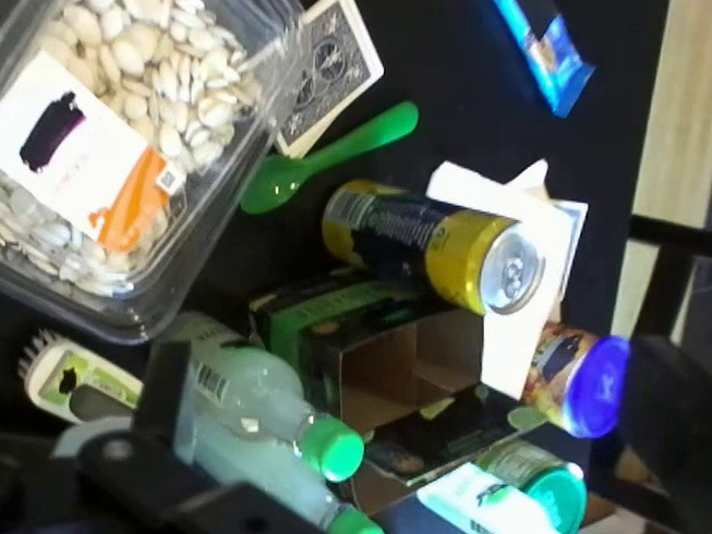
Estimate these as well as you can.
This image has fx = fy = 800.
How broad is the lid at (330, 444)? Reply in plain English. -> Roughly 31 millimeters.
